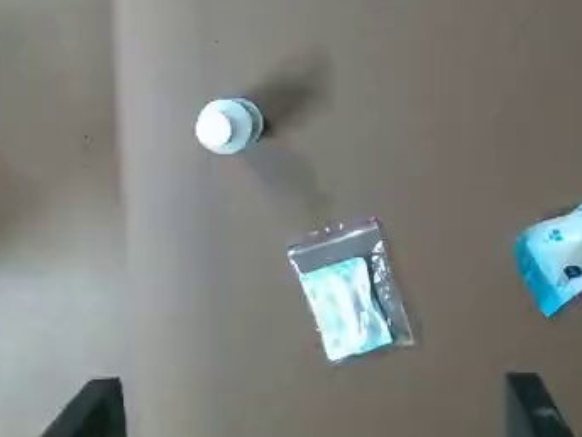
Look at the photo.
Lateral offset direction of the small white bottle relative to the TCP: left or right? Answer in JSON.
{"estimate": "left"}
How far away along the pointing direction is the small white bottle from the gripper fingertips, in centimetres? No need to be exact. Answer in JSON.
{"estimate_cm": 37}
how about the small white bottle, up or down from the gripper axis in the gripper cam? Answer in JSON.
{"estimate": "up"}
